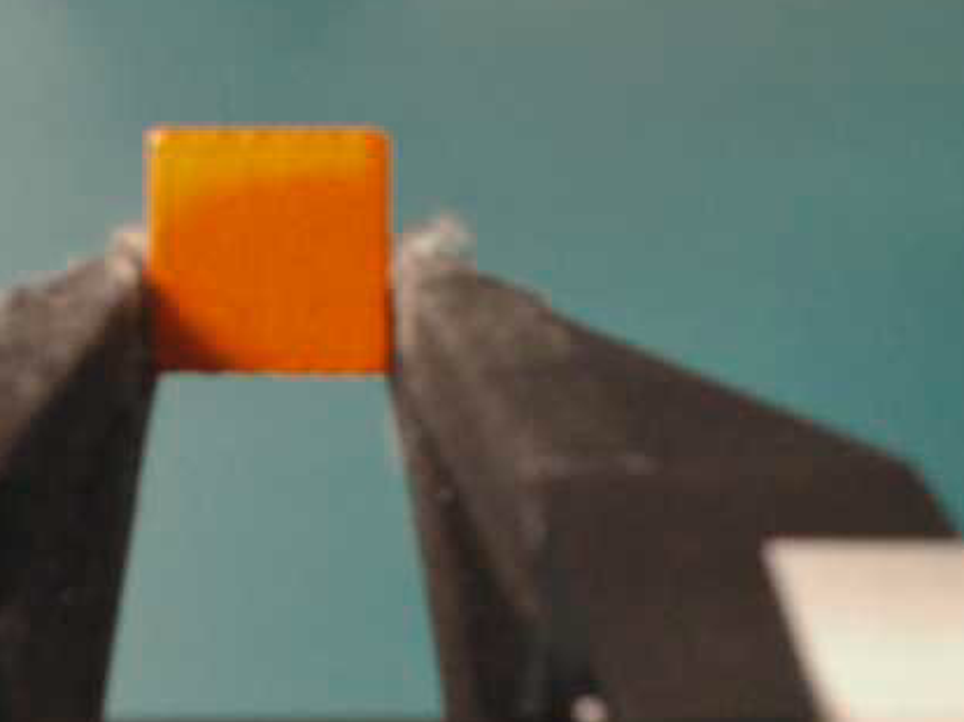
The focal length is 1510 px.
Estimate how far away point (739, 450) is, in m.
0.089
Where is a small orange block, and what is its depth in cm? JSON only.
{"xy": [266, 250], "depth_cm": 14.4}
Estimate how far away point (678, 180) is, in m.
0.297
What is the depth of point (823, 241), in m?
0.291
